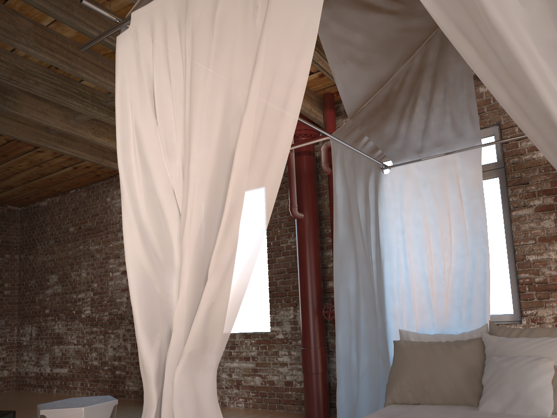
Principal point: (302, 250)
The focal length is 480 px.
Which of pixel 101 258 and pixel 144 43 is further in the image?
pixel 101 258

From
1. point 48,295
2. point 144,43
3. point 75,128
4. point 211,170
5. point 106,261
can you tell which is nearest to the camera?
point 211,170

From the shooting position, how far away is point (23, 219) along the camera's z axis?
900 centimetres

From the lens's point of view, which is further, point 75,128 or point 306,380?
point 75,128

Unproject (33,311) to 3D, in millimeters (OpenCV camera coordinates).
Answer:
(-4769, 1074, 8517)

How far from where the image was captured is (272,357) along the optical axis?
5.51m

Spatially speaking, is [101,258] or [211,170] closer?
[211,170]

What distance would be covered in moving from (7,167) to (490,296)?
6776 millimetres

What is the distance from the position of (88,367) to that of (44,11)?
5610 millimetres

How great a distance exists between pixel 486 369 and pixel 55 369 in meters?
7.51

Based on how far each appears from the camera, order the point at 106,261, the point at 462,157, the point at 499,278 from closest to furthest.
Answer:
the point at 462,157 < the point at 499,278 < the point at 106,261

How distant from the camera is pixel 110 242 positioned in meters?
7.43

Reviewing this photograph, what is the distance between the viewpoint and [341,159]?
2.97 meters

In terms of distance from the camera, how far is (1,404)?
7.07m

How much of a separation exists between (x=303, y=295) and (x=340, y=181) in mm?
2243

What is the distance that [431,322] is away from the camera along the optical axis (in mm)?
3213

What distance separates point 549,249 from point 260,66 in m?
3.56

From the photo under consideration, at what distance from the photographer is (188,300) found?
1356mm

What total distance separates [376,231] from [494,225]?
158 cm

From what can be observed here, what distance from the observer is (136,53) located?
1.58 m

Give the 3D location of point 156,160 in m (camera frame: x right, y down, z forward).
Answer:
(-0.46, -0.29, 1.52)

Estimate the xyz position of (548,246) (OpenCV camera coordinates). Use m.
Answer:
(2.06, -0.04, 4.02)

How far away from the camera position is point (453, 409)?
265 centimetres
